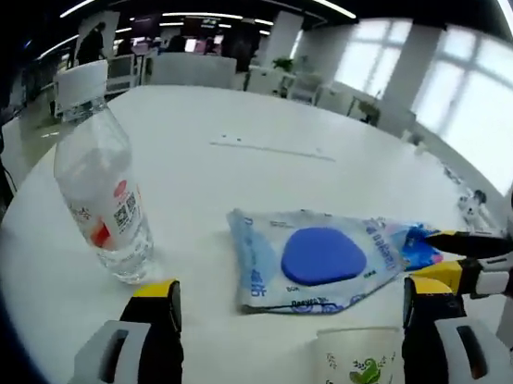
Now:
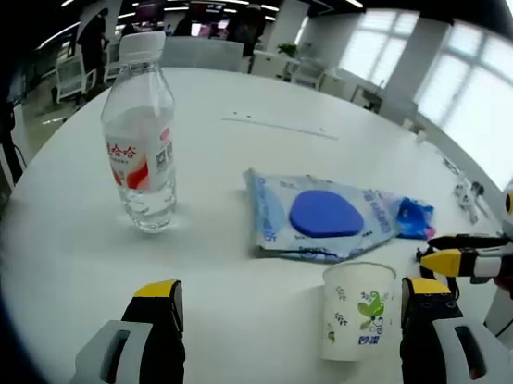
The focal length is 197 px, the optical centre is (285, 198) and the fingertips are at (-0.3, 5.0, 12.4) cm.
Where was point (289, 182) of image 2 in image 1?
[281, 221]
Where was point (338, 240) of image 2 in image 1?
[337, 285]
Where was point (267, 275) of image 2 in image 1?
[257, 333]
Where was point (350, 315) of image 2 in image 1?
out of view
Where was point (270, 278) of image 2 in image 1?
[260, 336]
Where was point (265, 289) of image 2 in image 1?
[254, 348]
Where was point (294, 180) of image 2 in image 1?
[287, 218]
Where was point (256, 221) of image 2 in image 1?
[241, 275]
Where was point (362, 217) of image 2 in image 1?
[364, 255]
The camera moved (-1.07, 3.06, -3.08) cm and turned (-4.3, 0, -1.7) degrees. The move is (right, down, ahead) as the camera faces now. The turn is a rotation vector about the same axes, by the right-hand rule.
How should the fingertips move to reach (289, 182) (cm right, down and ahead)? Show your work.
In image 1: (281, 221)
Lens distortion: small
Corrected for the turn = (281, 221) rotated by (4.3, 0, 1.7) degrees = (281, 206)
Disparity in y = 206 - 182 = 24 px
Pixels from centre = 206 - 198 = 8 px
Depth = (focal length * move down - pixels from centre * move ahead) / disparity = (197 * 3.06 - 8 * (-3.08)) / 24 = (602.82 - (-24.64)) / 24 = 627.46 / 24 = 26.1 cm
Right of the camera = (x - centre x) * depth / focal length = (289 - 285) * 26.1 / 197 = 0.5 cm
Down from the camera = (y - centre y) * depth / focal length = (182 - 198) * 26.1 / 197 = -2.1 cm
Offset = (right, down, depth) - fingertips = (0.5, -2.1, 26.1) - (-0.3, 5.0, 12.4) = (0.8, -7.1, 13.7) cm
Is that point where the fingertips would close? no
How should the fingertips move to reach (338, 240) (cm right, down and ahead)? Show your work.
In image 1: (337, 285)
Lens distortion: too large to triangulate
Estimated depth ≈ 23.0 cm
Right of the camera ≈ 6.4 cm
Down from the camera ≈ 5.1 cm
Offset = (right, down, depth) - fingertips = (6.4, 5.1, 23.0) - (-0.3, 5.0, 12.4) = (6.7, 0.1, 10.6) cm
Is that point where the fingertips would close? no
